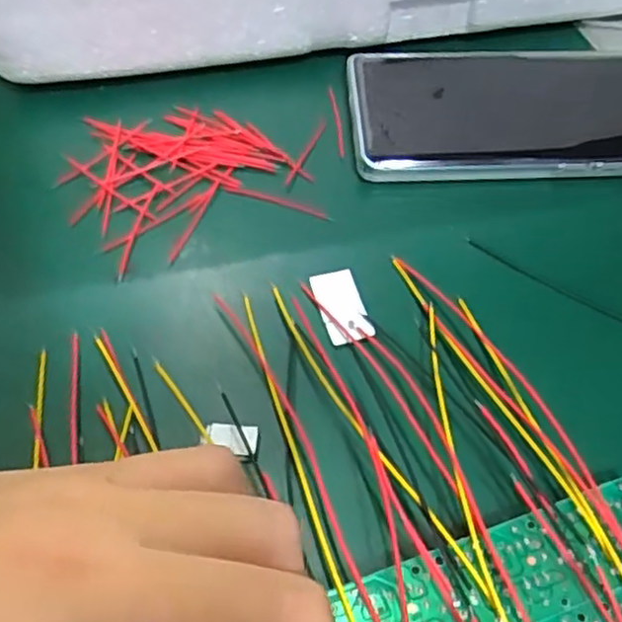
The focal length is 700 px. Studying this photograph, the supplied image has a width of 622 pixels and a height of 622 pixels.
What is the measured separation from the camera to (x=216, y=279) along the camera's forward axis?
0.257 meters

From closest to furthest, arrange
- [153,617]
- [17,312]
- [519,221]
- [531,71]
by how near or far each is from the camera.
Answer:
[153,617] → [17,312] → [519,221] → [531,71]

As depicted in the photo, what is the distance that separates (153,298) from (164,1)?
127 mm

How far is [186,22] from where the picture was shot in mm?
298

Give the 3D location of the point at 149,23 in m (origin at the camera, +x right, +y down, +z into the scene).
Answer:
(-0.067, -0.120, 0.295)

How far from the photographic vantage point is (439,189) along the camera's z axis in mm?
285

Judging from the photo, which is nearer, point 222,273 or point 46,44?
point 222,273

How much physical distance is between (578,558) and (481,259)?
0.386ft

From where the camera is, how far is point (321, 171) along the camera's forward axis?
29.0cm

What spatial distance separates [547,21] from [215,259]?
0.702 ft

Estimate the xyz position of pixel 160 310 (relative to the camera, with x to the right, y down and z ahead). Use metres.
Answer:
(-0.053, 0.000, 0.250)

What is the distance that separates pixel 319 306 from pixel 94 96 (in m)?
0.156

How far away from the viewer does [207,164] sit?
11.41 inches

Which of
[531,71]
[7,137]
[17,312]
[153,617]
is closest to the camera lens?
[153,617]

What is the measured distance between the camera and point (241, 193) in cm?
28.5

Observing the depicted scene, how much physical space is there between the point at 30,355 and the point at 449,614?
0.513 feet

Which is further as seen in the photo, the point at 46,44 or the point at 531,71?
the point at 531,71

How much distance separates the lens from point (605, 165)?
28.5 cm

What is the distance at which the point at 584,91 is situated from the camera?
1.168ft

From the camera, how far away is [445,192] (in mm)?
284

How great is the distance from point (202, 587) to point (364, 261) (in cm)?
15.6

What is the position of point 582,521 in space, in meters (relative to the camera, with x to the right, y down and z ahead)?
(0.075, 0.058, 0.191)

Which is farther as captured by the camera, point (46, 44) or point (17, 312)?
point (46, 44)
